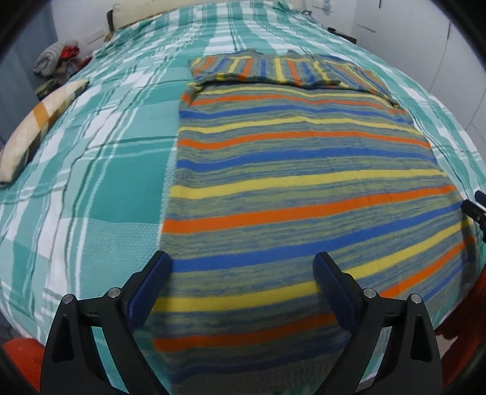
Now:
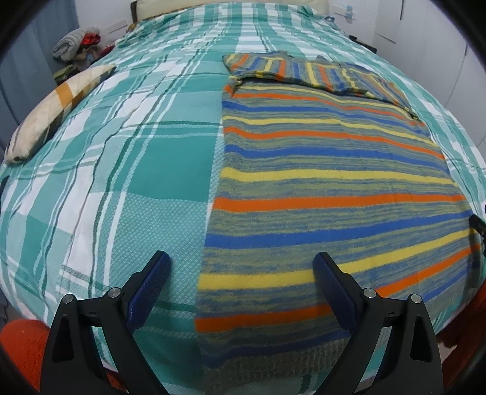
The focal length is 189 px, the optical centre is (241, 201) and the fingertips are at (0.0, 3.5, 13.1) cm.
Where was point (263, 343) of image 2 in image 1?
[220, 363]
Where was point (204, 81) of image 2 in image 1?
[166, 91]
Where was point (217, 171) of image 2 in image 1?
[168, 189]
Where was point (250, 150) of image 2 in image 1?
[203, 162]
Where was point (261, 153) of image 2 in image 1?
[214, 165]
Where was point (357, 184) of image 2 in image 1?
[322, 190]
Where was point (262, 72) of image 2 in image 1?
[224, 74]
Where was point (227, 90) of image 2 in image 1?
[184, 99]
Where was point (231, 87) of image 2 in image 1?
[188, 95]
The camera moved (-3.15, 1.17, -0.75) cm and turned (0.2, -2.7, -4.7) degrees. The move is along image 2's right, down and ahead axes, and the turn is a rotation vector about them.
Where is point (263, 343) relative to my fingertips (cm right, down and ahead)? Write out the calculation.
Same point in image 1: (220, 363)
Lens distortion: too large to triangulate
Estimated depth ≈ 9.3 cm
Right of the camera ≈ 1.4 cm
Down from the camera ≈ 9.0 cm
From the fingertips = (right, down, depth) - fingertips = (1.4, 9.0, 9.3) - (0.0, 3.5, 13.1) = (1.4, 5.5, -3.8) cm
Between the fingers? no
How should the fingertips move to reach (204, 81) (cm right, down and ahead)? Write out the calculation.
Same point in image 1: (166, 91)
Lens distortion: too large to triangulate
Estimated depth ≈ 25.1 cm
Right of the camera ≈ -5.8 cm
Down from the camera ≈ -18.9 cm
From the fingertips = (right, down, depth) - fingertips = (-5.8, -18.9, 25.1) - (0.0, 3.5, 13.1) = (-5.8, -22.4, 12.0) cm
Between the fingers? no
